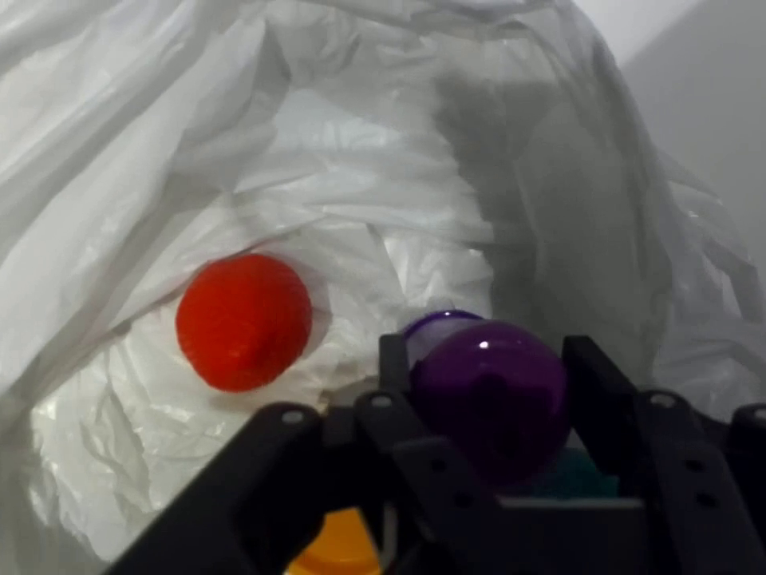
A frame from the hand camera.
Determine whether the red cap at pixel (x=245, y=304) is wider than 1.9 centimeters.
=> yes
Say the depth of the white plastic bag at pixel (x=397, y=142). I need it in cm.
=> 19.9
